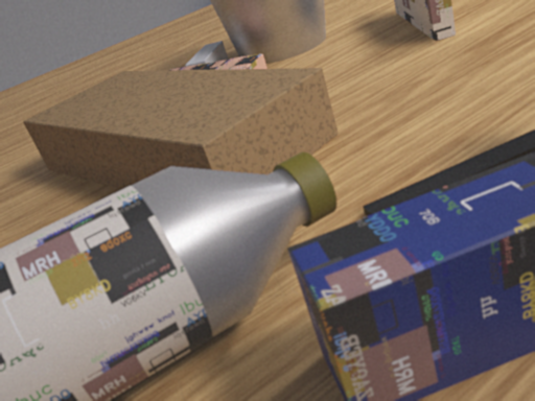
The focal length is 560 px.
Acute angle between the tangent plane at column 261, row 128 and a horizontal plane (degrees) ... 90
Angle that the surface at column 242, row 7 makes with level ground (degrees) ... 81
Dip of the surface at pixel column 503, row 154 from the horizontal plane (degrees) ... 1
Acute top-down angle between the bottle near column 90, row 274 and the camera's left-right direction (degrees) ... 29
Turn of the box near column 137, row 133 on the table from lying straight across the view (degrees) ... 43
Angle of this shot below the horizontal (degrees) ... 28
